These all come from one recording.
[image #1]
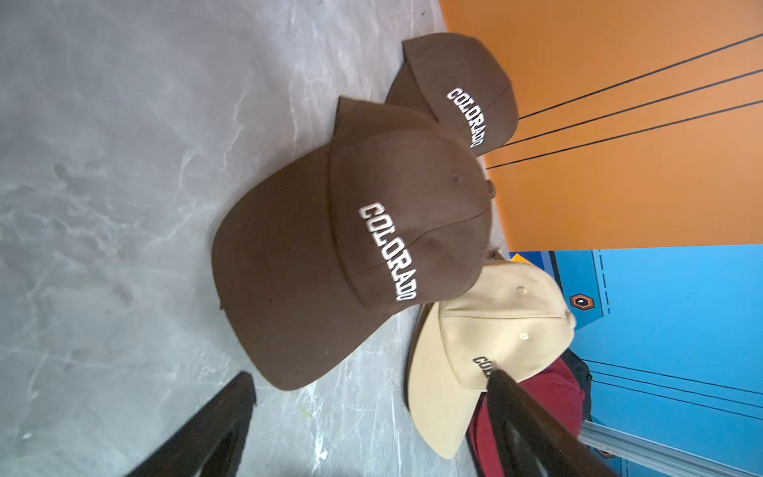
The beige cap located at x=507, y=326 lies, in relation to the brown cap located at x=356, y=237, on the right side of it in the image.
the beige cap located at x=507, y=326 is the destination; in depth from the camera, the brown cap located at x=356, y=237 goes farther
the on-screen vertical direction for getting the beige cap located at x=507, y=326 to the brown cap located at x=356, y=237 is up
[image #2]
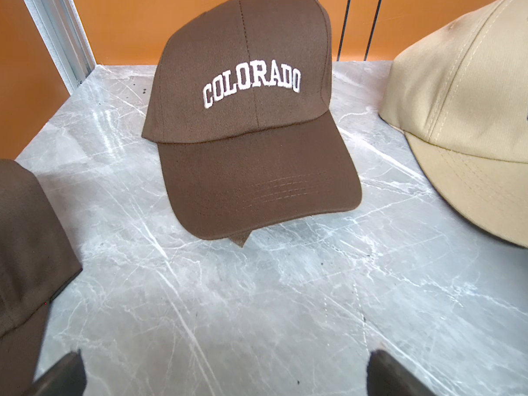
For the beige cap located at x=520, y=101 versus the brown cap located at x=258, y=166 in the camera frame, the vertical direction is up.
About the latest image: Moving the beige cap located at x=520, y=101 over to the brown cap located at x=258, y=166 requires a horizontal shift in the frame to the left.
